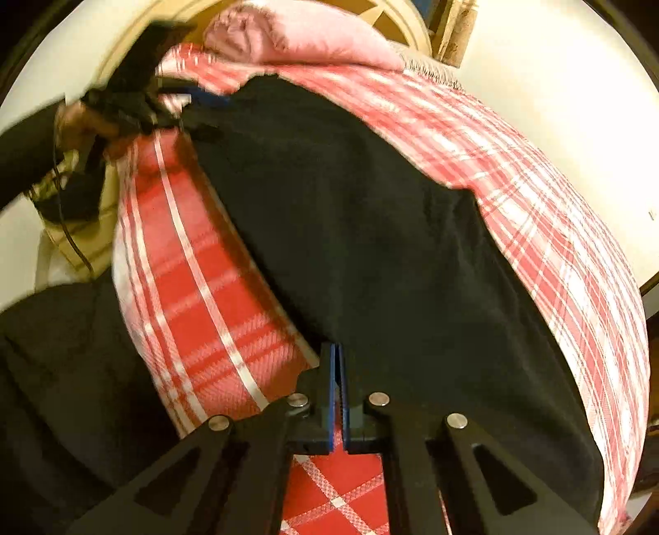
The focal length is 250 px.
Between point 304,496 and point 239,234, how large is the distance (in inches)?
6.77

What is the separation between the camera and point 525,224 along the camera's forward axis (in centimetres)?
29.7

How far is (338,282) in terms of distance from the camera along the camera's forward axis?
14.8 cm

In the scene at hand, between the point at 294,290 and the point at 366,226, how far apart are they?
0.069m

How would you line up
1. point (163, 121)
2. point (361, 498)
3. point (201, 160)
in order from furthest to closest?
point (201, 160)
point (163, 121)
point (361, 498)

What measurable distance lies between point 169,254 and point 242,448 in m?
0.153

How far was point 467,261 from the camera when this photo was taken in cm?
18.6

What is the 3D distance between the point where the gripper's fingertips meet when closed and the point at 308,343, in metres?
0.023

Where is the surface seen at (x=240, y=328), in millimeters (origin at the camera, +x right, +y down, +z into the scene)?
(-54, 27, 144)

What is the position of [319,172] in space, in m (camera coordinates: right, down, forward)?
(-0.008, -0.086, 0.186)

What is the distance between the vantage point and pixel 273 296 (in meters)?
0.158

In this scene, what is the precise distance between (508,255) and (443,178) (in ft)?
0.409

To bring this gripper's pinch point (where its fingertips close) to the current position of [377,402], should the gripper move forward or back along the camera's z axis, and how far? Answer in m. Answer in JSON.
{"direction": "back", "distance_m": 0.055}

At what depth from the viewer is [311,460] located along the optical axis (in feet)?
0.375

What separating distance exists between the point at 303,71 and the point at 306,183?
0.496 metres

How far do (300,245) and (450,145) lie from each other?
1.216 ft

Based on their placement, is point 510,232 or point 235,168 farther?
point 510,232

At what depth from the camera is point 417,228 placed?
0.600ft

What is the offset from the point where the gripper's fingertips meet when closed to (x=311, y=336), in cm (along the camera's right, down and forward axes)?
(-1.2, -0.6, 1.3)

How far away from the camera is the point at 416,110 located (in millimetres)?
424

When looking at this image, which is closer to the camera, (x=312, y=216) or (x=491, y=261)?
(x=312, y=216)

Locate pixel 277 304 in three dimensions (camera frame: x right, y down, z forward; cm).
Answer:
(-3.3, 1.3, 15.6)

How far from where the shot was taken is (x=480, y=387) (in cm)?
13.9

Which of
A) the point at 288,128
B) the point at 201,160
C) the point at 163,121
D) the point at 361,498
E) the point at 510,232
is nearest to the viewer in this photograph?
the point at 361,498

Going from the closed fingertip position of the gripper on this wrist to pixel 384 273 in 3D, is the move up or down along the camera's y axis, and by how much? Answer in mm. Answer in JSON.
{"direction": "up", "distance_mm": 42}

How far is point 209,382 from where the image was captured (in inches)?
4.88

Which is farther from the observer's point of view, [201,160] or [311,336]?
[201,160]
